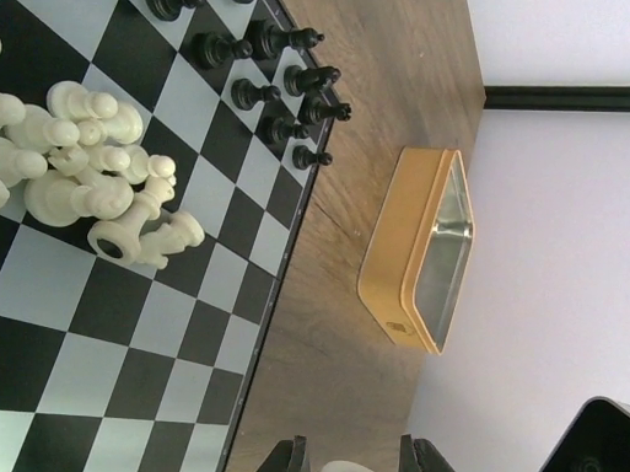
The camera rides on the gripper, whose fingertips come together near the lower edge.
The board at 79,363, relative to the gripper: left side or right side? Left.
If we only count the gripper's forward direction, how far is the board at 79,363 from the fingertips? 90 mm.
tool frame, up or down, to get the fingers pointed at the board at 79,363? Down.
